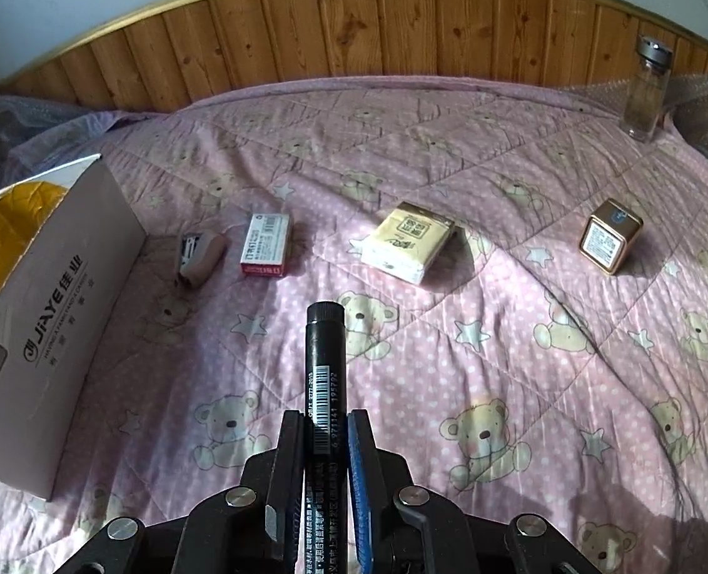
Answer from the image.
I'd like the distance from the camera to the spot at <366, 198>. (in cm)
about 40 cm
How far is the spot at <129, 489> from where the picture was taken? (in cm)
about 22 cm
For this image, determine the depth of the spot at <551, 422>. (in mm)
about 233 mm
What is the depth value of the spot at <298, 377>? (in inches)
about 11 in
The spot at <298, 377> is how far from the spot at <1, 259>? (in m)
about 0.44 m
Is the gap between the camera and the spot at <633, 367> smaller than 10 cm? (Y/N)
N
